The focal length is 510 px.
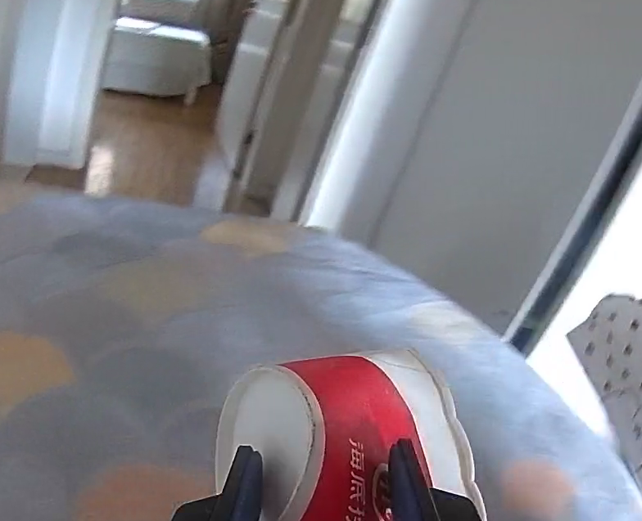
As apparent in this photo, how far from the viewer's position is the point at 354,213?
1.223 metres

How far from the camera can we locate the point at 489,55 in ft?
3.058

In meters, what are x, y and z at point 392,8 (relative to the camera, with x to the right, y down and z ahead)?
(0.147, -0.541, 0.970)

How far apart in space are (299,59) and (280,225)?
191.4 cm

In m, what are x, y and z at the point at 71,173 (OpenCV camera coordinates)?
(-1.152, -0.437, 2.128)

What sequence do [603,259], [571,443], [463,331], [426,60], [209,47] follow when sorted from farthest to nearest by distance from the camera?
[209,47] > [426,60] > [603,259] > [463,331] > [571,443]

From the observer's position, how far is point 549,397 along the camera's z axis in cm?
30.1

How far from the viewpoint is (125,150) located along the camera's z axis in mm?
2542

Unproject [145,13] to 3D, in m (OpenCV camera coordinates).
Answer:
(-1.511, -2.215, 3.861)

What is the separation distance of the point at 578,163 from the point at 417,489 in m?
0.714

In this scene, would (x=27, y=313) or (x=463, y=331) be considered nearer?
(x=27, y=313)

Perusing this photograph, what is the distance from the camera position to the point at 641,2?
1.862 feet

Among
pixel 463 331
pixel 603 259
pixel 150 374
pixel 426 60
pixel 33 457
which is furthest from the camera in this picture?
pixel 426 60

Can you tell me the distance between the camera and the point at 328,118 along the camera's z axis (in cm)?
113.8

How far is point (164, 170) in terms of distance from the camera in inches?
96.08

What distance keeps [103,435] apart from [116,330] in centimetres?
6.5

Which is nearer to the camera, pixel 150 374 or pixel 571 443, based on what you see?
pixel 150 374

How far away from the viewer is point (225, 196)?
7.833 feet

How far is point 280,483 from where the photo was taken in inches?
4.25

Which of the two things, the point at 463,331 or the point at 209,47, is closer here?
the point at 463,331

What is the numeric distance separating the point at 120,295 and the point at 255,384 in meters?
0.152

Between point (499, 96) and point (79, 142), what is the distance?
6.349ft

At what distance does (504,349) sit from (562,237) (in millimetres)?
435
